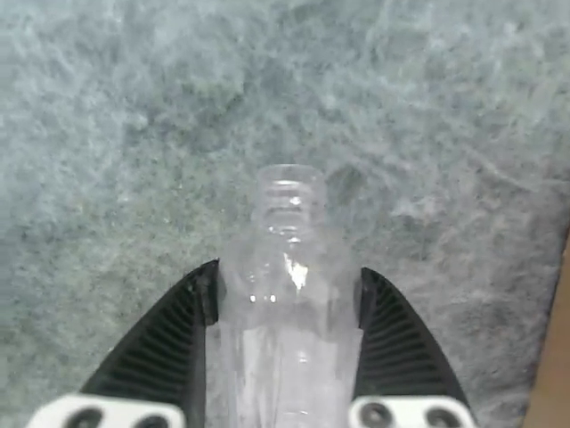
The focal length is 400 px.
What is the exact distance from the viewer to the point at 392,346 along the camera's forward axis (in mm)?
98

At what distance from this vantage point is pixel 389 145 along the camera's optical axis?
12.9 centimetres

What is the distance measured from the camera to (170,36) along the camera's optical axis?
0.382ft

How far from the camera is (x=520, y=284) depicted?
0.149 meters

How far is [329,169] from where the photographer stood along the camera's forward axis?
131mm

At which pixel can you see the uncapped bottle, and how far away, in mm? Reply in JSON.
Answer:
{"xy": [289, 223], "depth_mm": 128}

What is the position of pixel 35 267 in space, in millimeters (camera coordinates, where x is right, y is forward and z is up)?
(-92, 144, -18)

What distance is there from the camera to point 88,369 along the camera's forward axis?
162 mm

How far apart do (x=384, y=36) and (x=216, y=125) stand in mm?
56

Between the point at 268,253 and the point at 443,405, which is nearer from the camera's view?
the point at 443,405

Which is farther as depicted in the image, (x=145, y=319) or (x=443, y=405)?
(x=145, y=319)

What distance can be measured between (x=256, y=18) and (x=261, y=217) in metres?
0.058

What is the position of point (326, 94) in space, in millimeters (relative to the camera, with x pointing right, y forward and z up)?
(10, 123, 37)

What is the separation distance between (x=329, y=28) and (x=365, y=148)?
3.7cm

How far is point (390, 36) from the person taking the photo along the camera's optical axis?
11.7 cm

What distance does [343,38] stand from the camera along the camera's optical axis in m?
0.118

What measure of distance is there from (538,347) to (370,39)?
136 mm

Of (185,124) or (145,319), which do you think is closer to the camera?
(145,319)
